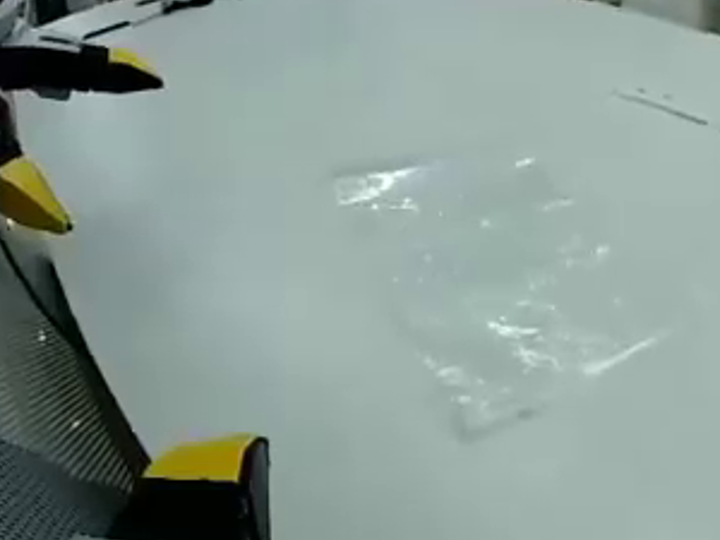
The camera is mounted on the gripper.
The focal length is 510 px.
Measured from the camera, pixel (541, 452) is 20.2 cm away.
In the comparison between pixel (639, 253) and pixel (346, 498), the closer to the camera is pixel (346, 498).
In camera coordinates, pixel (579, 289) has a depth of 27.8 cm.
